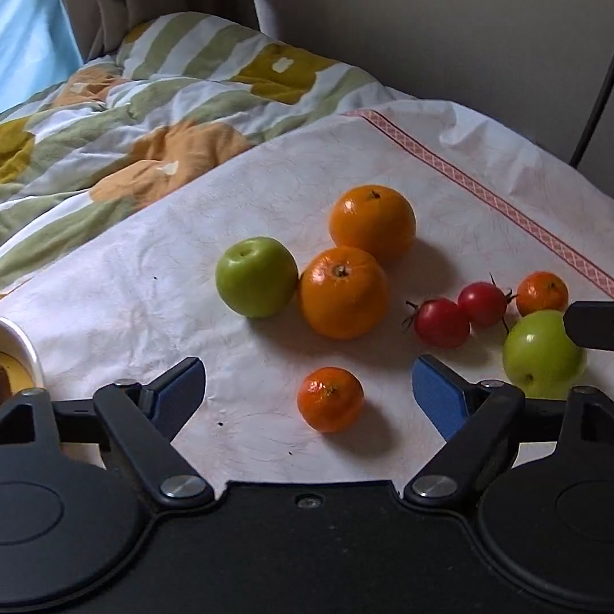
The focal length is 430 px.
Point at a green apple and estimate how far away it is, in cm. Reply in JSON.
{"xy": [257, 276], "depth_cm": 26.0}
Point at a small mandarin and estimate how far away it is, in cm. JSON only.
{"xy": [330, 398], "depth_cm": 21.9}
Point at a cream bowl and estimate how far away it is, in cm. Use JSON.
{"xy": [24, 348], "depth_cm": 24.0}
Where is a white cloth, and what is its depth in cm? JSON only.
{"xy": [133, 282], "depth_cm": 31.4}
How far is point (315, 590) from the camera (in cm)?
4.2
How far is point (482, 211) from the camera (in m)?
0.34
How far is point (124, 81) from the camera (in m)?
0.98
